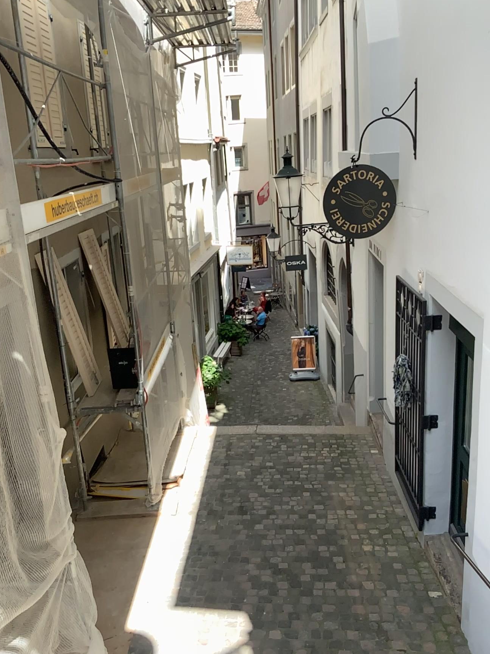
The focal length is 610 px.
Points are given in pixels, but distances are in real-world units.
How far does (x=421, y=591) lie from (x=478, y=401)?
6.63 ft

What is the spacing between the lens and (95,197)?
4327mm

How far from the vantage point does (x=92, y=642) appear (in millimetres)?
3651

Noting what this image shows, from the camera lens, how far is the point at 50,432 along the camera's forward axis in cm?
306

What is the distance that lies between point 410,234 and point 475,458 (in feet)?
6.74

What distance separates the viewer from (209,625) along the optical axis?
4.33 m

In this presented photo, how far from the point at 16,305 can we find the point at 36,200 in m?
0.98

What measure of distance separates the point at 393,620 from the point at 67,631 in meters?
2.27

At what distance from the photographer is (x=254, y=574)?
497 cm

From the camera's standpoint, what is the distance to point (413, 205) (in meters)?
4.70

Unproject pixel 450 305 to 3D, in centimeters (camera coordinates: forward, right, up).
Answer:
(418, 142, 15)

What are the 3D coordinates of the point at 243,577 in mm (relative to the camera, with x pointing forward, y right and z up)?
(4937, -15, -2043)

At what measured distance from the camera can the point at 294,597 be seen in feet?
15.2

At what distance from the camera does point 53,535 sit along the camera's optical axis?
3148mm

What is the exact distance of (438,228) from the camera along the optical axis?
13.5ft

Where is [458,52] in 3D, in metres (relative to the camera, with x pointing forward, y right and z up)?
(3.51, 1.24, 1.59)

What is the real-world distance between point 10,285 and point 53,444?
0.85 m

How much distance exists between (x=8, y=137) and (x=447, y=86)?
261 cm
